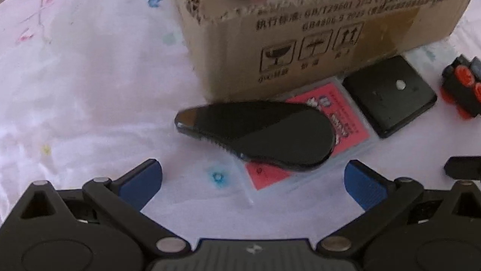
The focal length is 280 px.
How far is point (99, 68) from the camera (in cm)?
18.9
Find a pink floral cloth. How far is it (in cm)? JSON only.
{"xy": [69, 68], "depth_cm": 18.7}
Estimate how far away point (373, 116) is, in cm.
17.2
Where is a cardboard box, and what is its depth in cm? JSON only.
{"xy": [331, 30], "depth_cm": 14.8}
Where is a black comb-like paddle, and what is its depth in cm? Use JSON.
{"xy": [264, 128], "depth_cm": 14.6}
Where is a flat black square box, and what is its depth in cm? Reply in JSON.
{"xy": [388, 94], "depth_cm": 18.2}
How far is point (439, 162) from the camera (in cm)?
16.1
